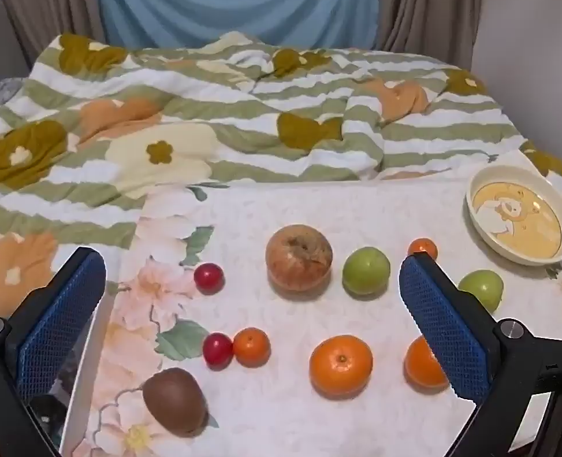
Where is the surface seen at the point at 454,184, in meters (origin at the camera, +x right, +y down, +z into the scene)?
(0.274, -0.057, 0.513)

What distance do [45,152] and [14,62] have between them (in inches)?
30.80

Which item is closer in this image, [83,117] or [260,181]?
[260,181]

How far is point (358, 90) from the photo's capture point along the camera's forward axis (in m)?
0.991

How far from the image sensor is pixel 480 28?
3.864 feet

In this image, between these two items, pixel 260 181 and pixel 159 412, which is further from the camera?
pixel 260 181

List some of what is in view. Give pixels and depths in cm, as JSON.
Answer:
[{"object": "striped flower quilt", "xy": [170, 121], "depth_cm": 90.1}, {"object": "brown apple", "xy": [298, 258], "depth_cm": 35.7}, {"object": "floral-cloth table", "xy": [286, 433], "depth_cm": 29.2}, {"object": "kiwi", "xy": [174, 401], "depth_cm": 27.1}, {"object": "empty cream plate", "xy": [521, 222], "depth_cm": 44.5}]

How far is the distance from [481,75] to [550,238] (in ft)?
3.881

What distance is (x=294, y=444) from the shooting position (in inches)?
11.21

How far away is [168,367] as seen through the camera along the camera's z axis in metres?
0.331

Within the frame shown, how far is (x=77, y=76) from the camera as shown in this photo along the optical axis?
92.1 cm

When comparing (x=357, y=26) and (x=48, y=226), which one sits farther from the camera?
(x=357, y=26)

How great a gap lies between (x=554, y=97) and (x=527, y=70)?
6.95 inches

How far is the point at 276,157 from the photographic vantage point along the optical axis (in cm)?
85.1

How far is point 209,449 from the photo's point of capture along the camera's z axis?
27.8cm

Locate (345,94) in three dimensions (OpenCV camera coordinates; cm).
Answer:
(19.8, -39.5, 100.3)

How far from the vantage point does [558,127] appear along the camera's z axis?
0.873 m

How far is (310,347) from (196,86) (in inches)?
33.93
